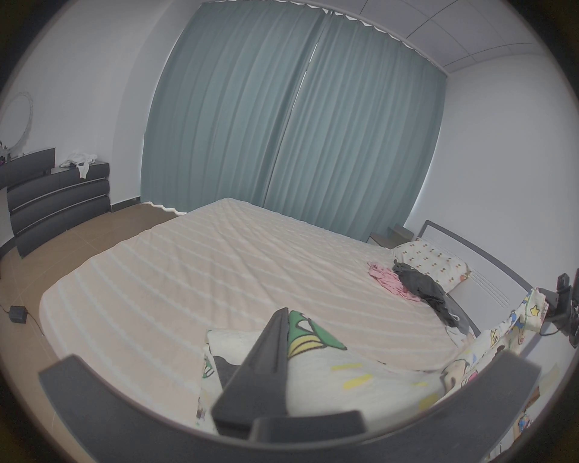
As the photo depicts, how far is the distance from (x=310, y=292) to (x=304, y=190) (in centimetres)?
115.2

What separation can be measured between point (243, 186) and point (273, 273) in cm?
116.2

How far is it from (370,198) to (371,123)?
0.79m

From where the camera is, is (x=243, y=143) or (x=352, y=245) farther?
(x=243, y=143)

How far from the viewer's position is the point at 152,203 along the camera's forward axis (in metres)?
1.62

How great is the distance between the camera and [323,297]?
1.877 feet

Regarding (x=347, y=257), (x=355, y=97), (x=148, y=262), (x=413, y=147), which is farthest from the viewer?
(x=413, y=147)

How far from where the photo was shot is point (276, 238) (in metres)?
0.92

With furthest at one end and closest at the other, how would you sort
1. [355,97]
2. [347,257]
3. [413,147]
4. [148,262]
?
[413,147] > [355,97] > [347,257] > [148,262]

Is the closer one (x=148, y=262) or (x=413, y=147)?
(x=148, y=262)

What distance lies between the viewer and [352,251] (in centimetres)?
109.2

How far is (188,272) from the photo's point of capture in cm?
46.9

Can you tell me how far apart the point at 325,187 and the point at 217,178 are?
3.648 ft

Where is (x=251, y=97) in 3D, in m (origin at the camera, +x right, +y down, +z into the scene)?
(-0.352, -1.277, 1.188)

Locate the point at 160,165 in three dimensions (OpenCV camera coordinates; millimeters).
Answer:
(-1514, -781, 1437)

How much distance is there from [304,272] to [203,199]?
57.38 inches

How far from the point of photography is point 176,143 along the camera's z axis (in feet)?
4.44

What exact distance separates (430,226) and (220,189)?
2201 millimetres

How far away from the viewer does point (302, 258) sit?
803 mm

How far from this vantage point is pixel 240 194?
5.064 ft

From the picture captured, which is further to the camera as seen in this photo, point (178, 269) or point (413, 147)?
point (413, 147)

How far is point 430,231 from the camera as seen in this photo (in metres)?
1.23

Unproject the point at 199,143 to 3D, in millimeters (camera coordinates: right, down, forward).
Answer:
(-928, -912, 1363)
